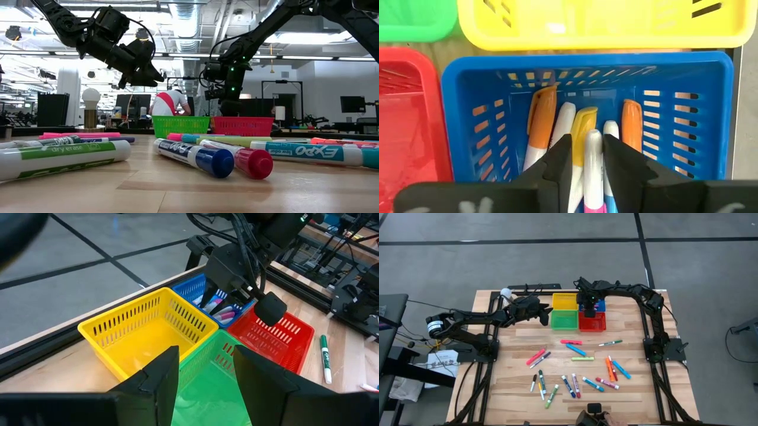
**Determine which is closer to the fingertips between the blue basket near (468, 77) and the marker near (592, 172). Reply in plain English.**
Closer one's the marker.

